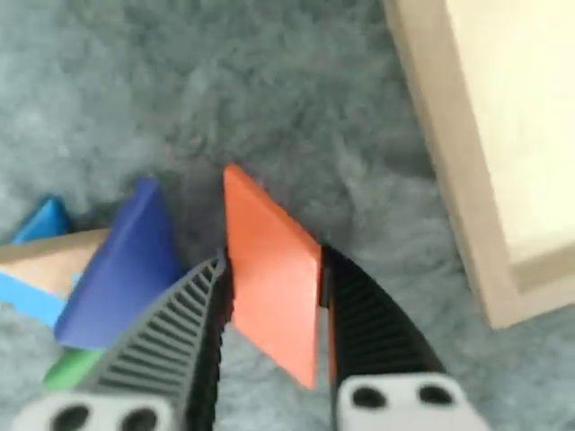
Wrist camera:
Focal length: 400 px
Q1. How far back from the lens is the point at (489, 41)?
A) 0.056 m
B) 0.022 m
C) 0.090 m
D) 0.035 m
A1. C) 0.090 m

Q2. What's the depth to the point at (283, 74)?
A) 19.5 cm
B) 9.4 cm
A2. B) 9.4 cm

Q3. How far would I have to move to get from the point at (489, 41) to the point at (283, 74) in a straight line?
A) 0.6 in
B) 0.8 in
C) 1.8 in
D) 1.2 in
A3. C) 1.8 in

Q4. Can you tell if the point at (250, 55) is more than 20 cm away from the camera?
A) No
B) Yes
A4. A) No

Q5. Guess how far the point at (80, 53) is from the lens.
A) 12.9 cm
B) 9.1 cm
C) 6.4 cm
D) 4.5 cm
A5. B) 9.1 cm

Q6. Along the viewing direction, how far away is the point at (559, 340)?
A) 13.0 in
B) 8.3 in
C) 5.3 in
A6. C) 5.3 in

